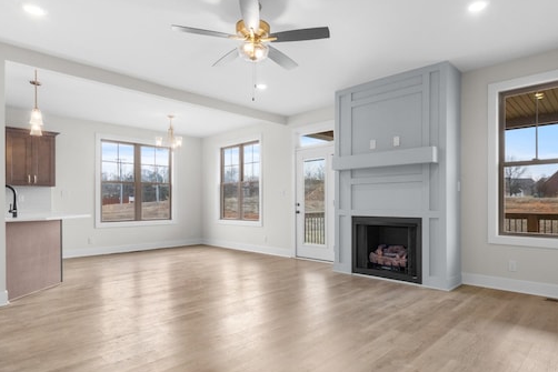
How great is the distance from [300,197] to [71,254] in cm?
473

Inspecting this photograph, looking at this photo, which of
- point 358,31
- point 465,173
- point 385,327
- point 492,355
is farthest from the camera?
point 465,173

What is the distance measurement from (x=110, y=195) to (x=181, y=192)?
1635 mm

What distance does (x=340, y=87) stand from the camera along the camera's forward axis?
5.19 metres

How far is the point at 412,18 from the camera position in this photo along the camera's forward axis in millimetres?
3223

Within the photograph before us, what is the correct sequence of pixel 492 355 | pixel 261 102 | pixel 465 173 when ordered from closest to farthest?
pixel 492 355, pixel 465 173, pixel 261 102

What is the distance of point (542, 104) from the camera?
395cm

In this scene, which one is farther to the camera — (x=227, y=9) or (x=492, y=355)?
(x=227, y=9)

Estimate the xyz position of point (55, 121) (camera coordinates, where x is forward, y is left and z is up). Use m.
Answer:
(6.91, 4.32, 1.24)

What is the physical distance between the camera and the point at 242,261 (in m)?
6.32

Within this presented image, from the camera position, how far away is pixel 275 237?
7.19 m

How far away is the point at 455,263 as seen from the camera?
424cm

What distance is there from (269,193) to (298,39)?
462cm

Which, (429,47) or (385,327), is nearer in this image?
(385,327)

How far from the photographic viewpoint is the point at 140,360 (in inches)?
94.9

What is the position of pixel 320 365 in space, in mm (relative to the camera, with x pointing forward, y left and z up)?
(2250, -286, -1222)

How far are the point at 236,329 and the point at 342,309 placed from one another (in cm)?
114

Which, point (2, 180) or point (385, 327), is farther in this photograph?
point (2, 180)

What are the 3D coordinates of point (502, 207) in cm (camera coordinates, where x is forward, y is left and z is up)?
(416, -285, -27)

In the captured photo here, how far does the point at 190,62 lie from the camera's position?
4363mm

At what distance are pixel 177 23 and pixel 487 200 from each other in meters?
4.13

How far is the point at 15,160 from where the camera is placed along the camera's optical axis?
6.12 metres

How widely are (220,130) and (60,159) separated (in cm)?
329
